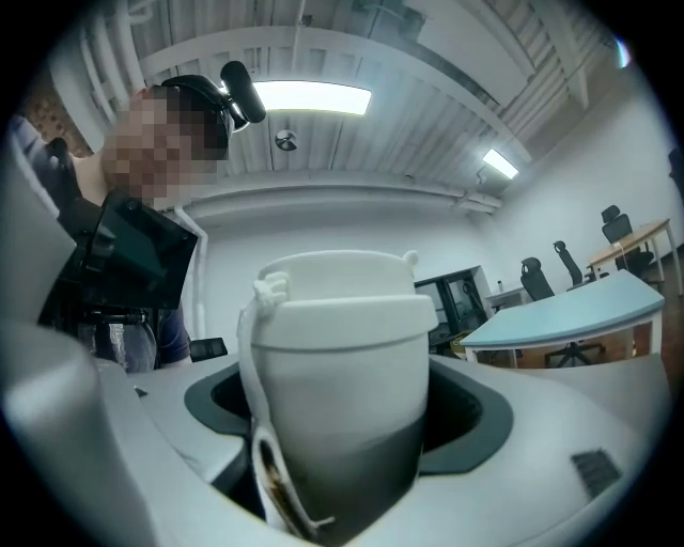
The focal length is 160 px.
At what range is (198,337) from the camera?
3.546ft

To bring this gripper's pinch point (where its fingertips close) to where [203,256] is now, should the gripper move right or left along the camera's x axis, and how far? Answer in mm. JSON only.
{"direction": "left", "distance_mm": 1429}

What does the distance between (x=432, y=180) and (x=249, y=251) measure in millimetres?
3008

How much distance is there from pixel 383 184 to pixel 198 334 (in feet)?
7.614

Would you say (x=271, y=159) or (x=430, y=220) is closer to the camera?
(x=271, y=159)

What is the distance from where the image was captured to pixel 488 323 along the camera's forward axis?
1000 mm

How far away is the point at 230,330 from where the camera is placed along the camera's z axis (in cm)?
137.5

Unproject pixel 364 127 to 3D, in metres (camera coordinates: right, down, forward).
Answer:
(0.239, -1.563, 1.385)

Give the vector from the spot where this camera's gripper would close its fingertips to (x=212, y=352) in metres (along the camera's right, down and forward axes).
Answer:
(-0.977, 0.550, 0.832)

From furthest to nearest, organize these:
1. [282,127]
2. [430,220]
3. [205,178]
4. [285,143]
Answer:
[430,220] → [205,178] → [282,127] → [285,143]

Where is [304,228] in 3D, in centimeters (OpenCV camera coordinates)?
(-49.2, -55.7, 196.8)

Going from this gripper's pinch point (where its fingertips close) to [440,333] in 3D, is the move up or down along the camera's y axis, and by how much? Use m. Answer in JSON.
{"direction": "down", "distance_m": 0.969}

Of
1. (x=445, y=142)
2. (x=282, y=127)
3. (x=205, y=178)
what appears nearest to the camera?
(x=282, y=127)

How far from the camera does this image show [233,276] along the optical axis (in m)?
1.572

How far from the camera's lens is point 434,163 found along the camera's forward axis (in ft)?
6.554

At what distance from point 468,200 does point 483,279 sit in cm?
153.3

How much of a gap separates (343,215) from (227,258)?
1.587 meters

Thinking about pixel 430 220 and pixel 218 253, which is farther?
pixel 430 220

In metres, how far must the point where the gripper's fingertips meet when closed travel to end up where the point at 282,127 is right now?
1.897

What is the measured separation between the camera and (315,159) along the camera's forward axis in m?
1.676

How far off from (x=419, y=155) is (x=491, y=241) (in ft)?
8.245

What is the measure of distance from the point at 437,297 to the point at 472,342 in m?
1.874

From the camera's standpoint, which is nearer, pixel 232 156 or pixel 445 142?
pixel 232 156

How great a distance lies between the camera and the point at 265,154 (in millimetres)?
1415

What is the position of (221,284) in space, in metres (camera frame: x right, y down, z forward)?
(-1.316, 0.138, 1.506)

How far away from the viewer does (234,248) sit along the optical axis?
5.510ft

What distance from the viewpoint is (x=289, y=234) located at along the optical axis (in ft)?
6.214
